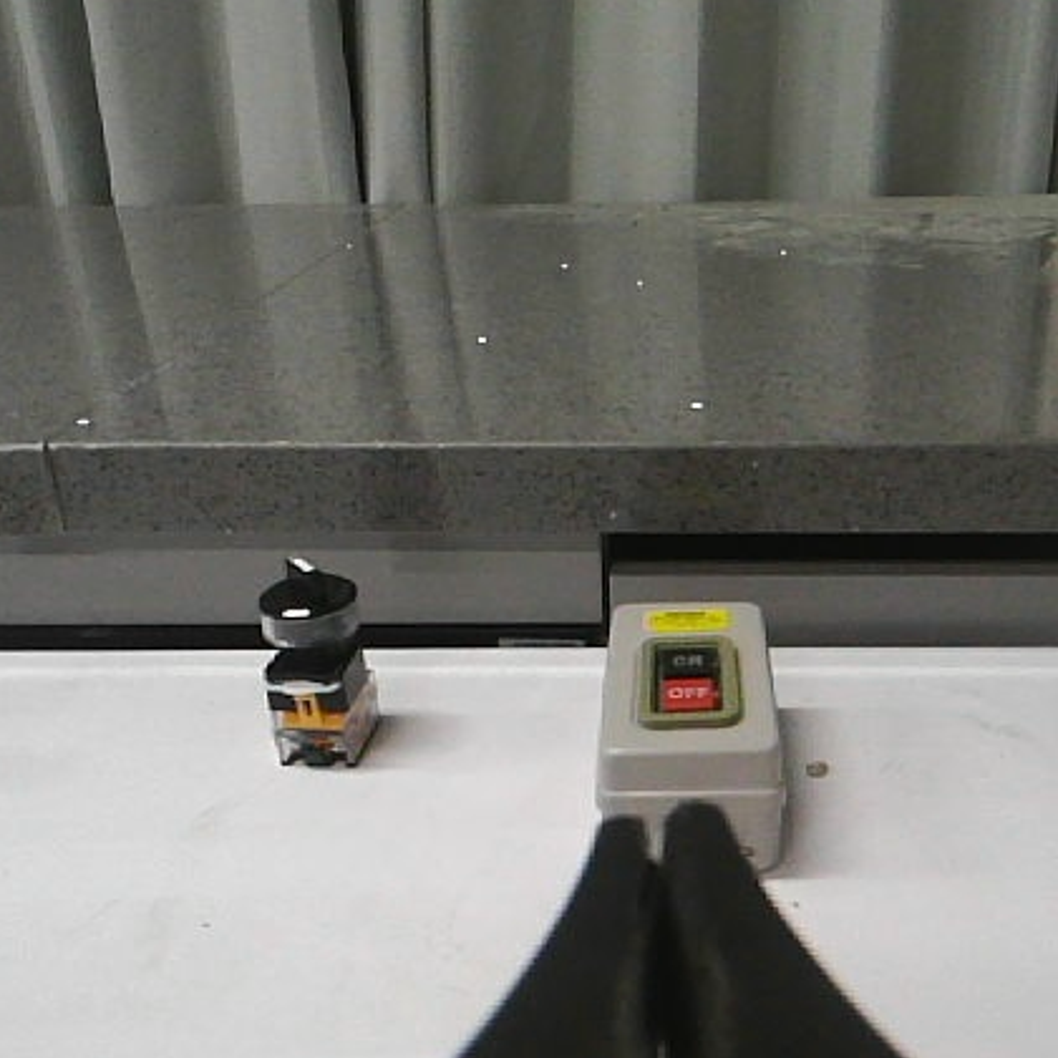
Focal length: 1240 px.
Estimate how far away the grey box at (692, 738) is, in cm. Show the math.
True span ≈ 5.6 cm
Edge pixels: (600, 738), (782, 738)
Span in the image = 782 − 600 = 182 px
Distance from the camera = focal length × true span ÷ span in the image = 1240 × 5.6 ÷ 182 = 38.2 cm
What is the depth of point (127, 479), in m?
0.505
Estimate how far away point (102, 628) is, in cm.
55.0
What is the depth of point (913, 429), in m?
0.504
